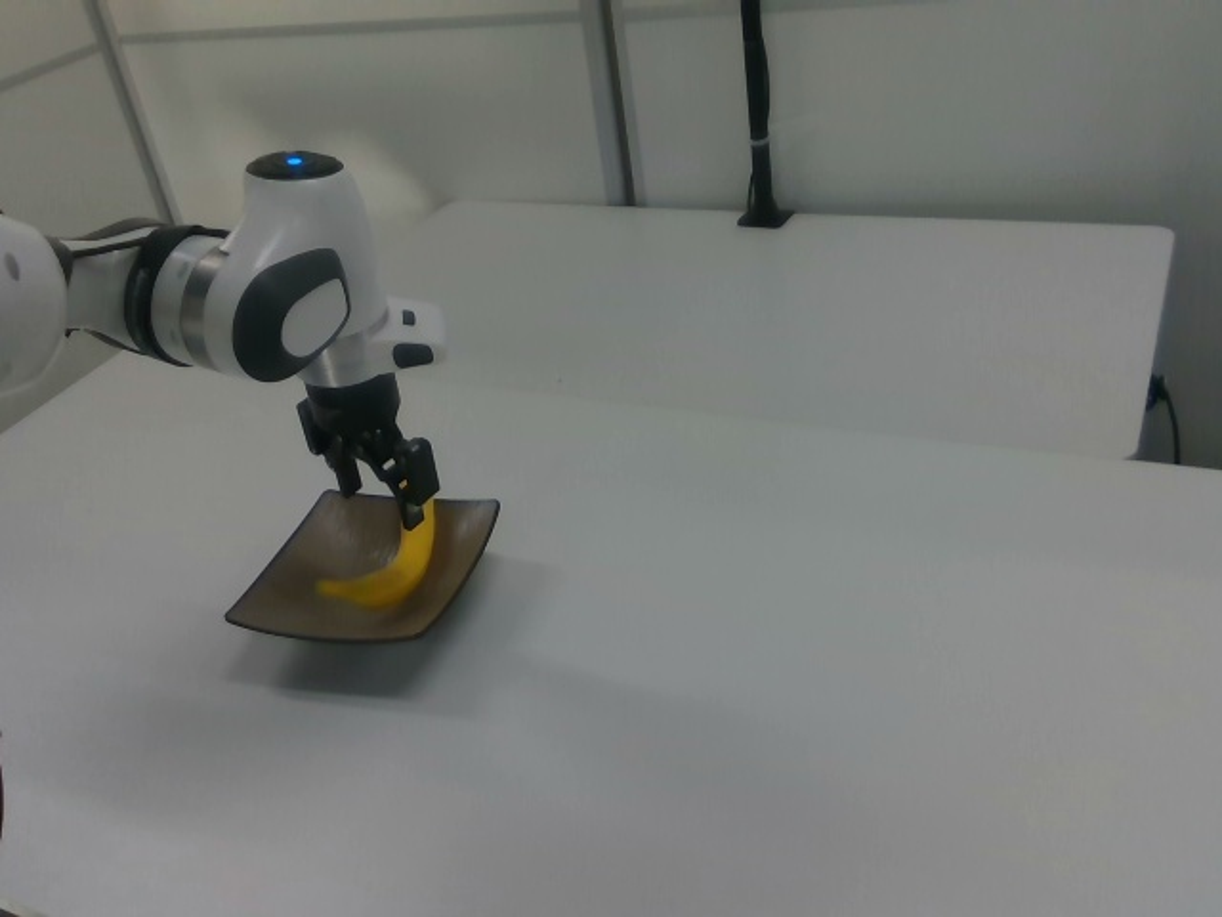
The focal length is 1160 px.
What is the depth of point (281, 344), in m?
0.817
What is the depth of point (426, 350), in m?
0.945
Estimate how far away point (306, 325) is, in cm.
83.2
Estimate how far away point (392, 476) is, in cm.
102.2
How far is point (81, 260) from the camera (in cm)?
79.2
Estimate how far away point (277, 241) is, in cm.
82.2
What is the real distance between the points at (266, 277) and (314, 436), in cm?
28.0
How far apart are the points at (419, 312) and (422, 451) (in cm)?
12.0
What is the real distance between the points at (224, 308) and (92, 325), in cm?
10.5
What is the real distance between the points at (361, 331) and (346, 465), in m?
0.202
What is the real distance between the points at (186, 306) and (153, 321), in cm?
3.4
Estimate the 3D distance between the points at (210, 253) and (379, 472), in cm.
26.3
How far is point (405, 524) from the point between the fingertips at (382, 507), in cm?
4.4
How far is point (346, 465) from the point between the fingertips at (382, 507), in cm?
5.2
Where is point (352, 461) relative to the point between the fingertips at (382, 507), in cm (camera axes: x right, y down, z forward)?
-2.9, -4.3, 0.0
